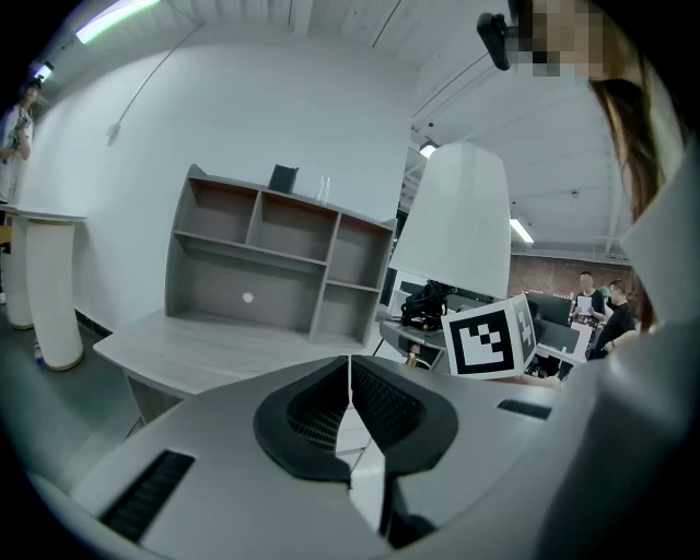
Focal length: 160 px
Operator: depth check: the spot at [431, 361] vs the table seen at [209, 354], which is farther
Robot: It would be the table seen at [209, 354].
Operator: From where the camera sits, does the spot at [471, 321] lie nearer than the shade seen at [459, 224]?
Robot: yes
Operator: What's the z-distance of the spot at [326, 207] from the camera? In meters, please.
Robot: About 0.583 m.
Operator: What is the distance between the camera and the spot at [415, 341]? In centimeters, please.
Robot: I'd estimate 18.7 cm.
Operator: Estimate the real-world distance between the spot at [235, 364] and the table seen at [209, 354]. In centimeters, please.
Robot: My estimate is 9.1 cm.
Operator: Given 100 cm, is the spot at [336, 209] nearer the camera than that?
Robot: yes
